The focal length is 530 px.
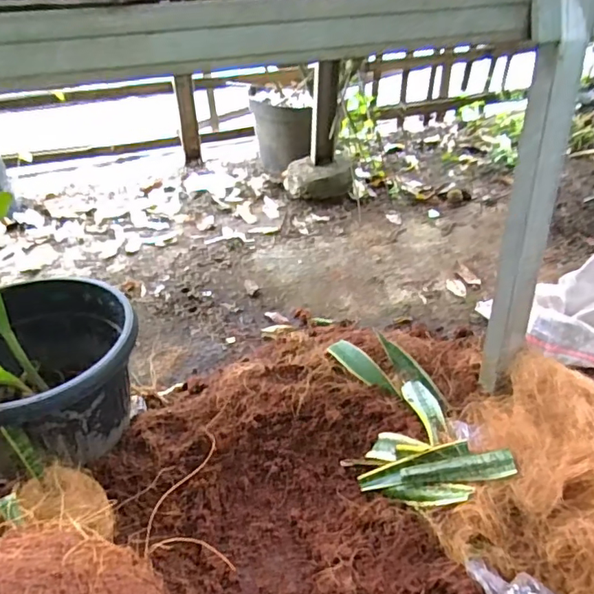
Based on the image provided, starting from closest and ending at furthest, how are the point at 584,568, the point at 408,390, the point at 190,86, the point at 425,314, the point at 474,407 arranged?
the point at 584,568 → the point at 474,407 → the point at 408,390 → the point at 425,314 → the point at 190,86

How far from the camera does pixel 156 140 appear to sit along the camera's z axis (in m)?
1.925

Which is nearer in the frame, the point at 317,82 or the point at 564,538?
the point at 564,538

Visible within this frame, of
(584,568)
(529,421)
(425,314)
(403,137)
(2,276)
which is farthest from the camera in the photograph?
(403,137)

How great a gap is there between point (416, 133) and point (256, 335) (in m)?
1.428

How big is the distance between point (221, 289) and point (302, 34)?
98.9cm

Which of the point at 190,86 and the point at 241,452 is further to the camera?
the point at 190,86

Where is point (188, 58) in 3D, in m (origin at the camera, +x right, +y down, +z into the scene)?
(-0.367, -0.804, 1.798)

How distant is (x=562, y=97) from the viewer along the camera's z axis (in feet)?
2.542

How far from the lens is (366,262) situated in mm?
1472

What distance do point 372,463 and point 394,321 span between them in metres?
0.425

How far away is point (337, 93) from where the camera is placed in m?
1.630

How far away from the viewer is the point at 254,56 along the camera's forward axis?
184.5 cm

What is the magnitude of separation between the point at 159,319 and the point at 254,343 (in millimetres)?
249

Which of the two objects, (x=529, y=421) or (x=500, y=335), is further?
(x=500, y=335)

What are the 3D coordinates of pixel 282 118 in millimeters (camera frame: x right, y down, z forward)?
(-46, -586, 1756)

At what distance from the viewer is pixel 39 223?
164.6cm

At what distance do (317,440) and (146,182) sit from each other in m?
1.267

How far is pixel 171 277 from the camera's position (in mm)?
1407

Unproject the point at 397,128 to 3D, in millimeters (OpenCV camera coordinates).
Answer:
(422, -707, 2240)

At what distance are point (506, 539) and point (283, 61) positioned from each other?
5.397 feet

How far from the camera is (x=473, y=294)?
1.319 m

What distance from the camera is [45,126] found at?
1731 mm
